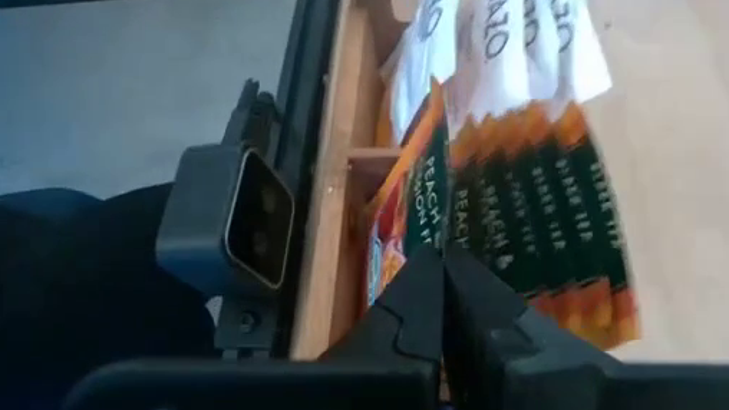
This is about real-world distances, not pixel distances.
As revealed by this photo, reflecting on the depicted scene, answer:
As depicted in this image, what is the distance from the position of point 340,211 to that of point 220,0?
1.75 metres

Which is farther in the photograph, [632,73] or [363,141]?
[632,73]

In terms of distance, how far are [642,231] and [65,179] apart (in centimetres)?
156.1

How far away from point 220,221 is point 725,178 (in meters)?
0.20

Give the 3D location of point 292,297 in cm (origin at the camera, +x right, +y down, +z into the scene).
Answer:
(-2.9, 3.7, 19.1)

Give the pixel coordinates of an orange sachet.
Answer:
(424, 231)

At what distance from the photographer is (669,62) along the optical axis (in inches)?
8.48

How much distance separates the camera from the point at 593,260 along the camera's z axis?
0.12 meters

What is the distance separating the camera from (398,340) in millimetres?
64

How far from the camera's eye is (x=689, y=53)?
0.708 ft

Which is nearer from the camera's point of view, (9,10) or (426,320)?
(426,320)

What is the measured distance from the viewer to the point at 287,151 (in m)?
0.23

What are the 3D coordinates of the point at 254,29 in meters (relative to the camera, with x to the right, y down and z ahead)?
(-0.363, -0.586, 1.569)

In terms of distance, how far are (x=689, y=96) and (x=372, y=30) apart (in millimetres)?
150

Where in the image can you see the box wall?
(326,197)

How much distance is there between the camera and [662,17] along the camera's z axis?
229 mm

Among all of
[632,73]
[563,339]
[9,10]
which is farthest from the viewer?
[9,10]

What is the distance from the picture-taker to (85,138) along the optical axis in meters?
1.46

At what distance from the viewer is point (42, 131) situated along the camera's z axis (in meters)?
1.51
